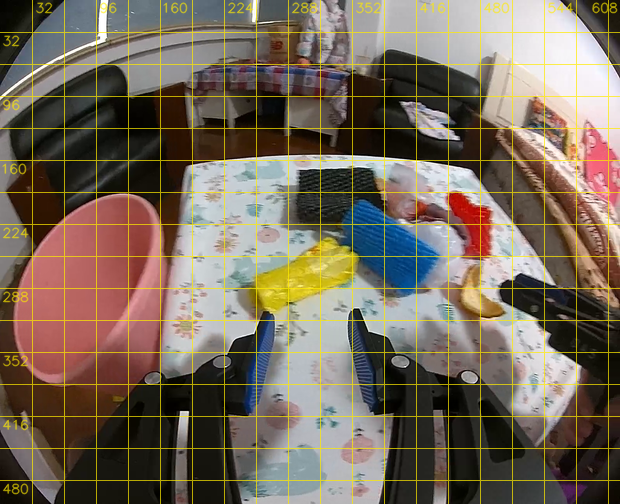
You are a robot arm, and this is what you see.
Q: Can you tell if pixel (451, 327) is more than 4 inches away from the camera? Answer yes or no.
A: yes
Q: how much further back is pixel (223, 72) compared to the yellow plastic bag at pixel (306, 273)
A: 43.7 inches
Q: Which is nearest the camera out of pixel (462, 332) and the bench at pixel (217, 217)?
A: pixel (462, 332)
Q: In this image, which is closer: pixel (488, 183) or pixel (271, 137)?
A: pixel (488, 183)
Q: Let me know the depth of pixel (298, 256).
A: 8.7 inches
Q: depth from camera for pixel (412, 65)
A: 47.8 inches
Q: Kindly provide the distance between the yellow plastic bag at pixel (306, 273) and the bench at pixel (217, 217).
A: 5.2 inches
